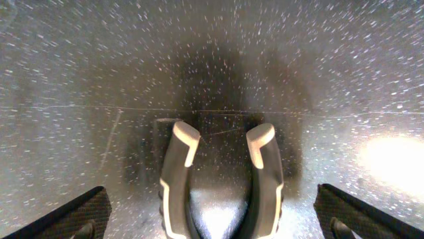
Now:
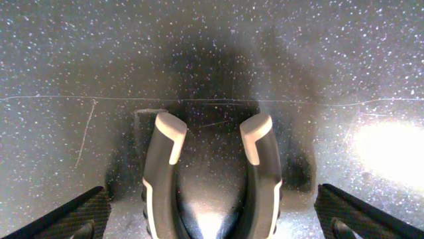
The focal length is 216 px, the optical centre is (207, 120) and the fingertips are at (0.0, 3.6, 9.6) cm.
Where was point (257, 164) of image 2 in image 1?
[261, 168]
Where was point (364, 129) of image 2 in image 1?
[358, 139]
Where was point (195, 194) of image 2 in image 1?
[205, 195]
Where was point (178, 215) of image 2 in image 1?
[189, 214]
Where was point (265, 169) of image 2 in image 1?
[268, 173]
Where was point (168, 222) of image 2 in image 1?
[182, 219]
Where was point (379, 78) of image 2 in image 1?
[369, 94]
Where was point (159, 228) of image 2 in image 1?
[174, 224]
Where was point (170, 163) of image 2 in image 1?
[185, 166]
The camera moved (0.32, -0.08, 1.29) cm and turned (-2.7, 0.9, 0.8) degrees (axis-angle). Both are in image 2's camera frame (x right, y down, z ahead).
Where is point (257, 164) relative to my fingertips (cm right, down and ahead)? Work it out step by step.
In image 1: (261, 168)
Lens distortion: small
With the camera's turn undone = (261, 168) rotated by (2.7, -0.9, -0.8) degrees = (258, 157)
Parallax in y = 157 − 164 = -7 px, too small to triangulate
Depth ≈ 8.4 cm
Right of the camera = (x − centre x) × depth ÷ focal length = (257 − 207) × 8.4 ÷ 216 = 1.9 cm
Down from the camera = (y − centre y) × depth ÷ focal length = (164 − 120) × 8.4 ÷ 216 = 1.7 cm
Offset = (right, down, depth) − fingertips = (1.9, 1.7, 8.4) − (0.0, 3.6, 9.6) = (1.9, -1.9, -1.2) cm
Between the fingers? no
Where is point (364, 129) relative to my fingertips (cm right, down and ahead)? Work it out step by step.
In image 1: (358, 139)
Lens distortion: small, but the shift is too small to rely on once the turn is undone
Depth ≈ 9.8 cm
Right of the camera = (x − centre x) × depth ÷ focal length = (364 − 207) × 9.8 ÷ 216 = 7.1 cm
Down from the camera = (y − centre y) × depth ÷ focal length = (129 − 120) × 9.8 ÷ 216 = 0.4 cm
Offset = (right, down, depth) − fingertips = (7.1, 0.4, 9.8) − (0.0, 3.6, 9.6) = (7.1, -3.2, 0.2) cm
Between the fingers? no
